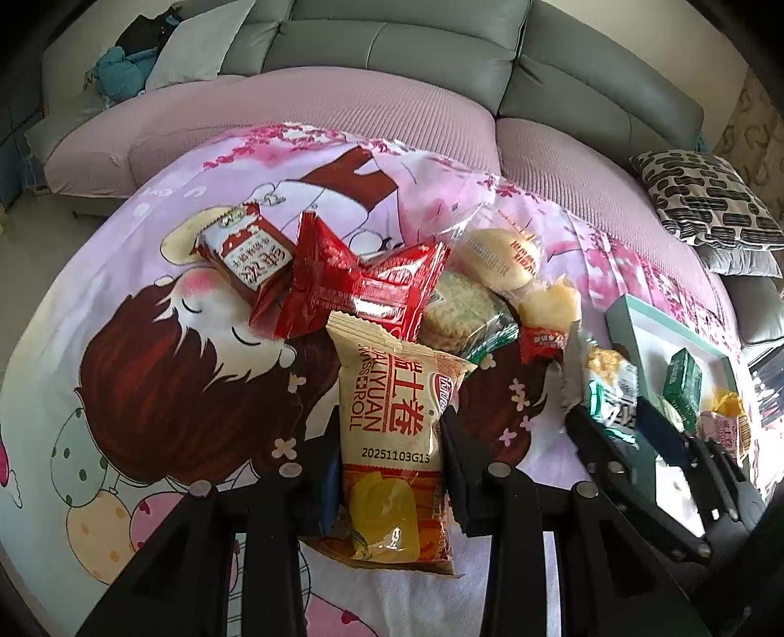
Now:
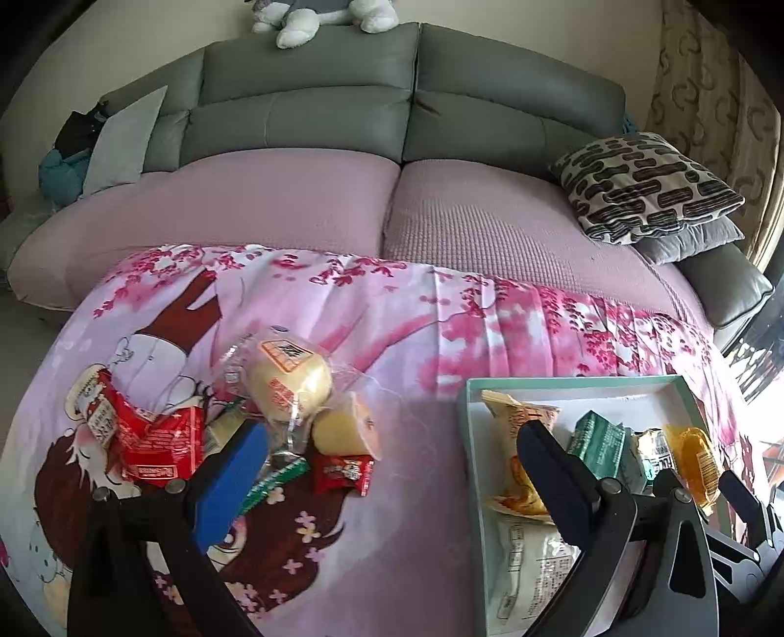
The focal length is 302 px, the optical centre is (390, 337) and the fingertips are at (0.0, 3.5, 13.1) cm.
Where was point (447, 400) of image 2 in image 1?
[599, 309]
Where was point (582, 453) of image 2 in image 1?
[684, 374]
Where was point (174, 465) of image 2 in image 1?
[406, 306]
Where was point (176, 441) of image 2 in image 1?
[416, 276]
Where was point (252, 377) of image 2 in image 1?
[482, 238]
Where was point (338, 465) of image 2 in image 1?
[550, 335]
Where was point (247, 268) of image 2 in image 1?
[404, 157]
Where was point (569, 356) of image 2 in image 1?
[662, 309]
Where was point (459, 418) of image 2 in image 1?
[612, 324]
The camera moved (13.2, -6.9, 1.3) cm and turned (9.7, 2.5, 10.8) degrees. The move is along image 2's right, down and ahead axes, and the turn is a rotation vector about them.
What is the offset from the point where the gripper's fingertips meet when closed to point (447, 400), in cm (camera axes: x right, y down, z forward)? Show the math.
Same point in image 1: (599, 309)
Lens distortion: too large to triangulate
Depth by eye ≈ 22.6 cm
Right of the camera ≈ 4.4 cm
Down from the camera ≈ 4.9 cm
From the fingertips = (right, down, depth) - fingertips = (4.4, 4.9, 22.6) - (0.0, 3.5, 13.1) = (4.4, 1.4, 9.5) cm
Between the fingers? no
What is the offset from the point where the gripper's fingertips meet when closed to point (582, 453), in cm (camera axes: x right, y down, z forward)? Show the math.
Same point in image 1: (684, 374)
Lens distortion: too large to triangulate
Depth by eye ≈ 17.1 cm
Right of the camera ≈ 13.6 cm
Down from the camera ≈ 8.2 cm
From the fingertips = (right, down, depth) - fingertips = (13.6, 8.2, 17.1) - (0.0, 3.5, 13.1) = (13.6, 4.7, 4.0) cm
Between the fingers? no
